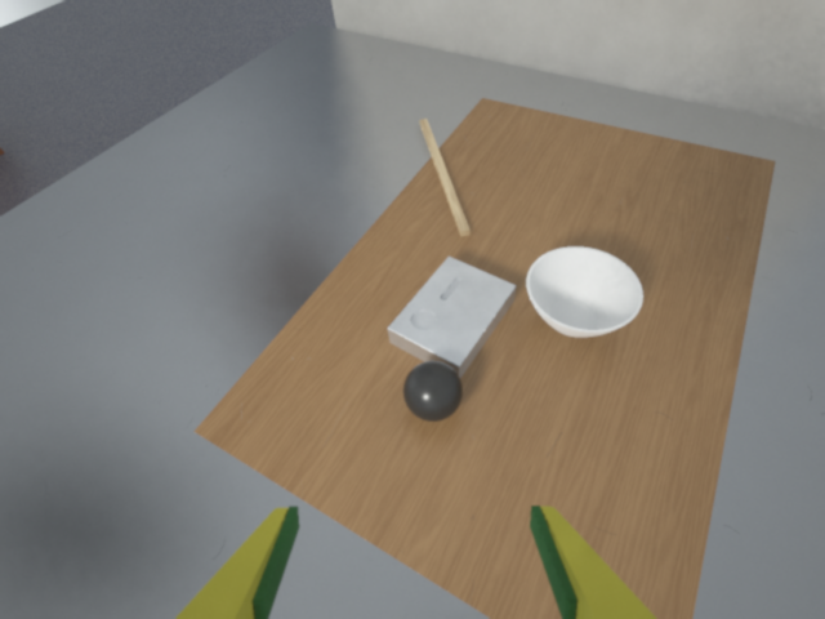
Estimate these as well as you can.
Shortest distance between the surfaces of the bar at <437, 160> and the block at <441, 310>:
5 cm
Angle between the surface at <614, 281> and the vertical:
29°
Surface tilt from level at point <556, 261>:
65°
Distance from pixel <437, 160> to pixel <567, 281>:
22 cm
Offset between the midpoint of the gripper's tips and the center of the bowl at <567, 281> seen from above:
24 cm
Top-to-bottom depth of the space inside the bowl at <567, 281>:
4 cm
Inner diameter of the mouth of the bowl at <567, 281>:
8 cm
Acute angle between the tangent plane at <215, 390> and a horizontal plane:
0°
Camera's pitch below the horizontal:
52°
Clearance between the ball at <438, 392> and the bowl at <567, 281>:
8 cm
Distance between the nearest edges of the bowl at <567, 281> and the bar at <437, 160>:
10 cm
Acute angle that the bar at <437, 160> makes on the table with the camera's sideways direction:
79°
